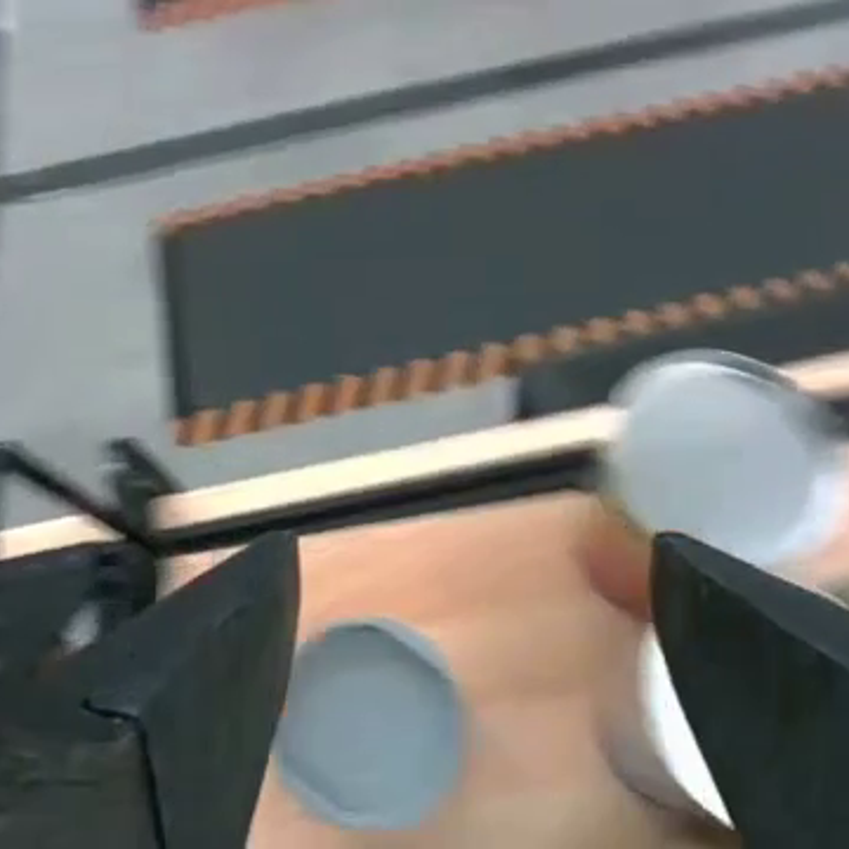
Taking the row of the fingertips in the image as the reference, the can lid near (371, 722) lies below it.
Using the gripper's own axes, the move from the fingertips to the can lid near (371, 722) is 2.3 centimeters to the left, 12.3 centimeters down and 11.0 centimeters forward.
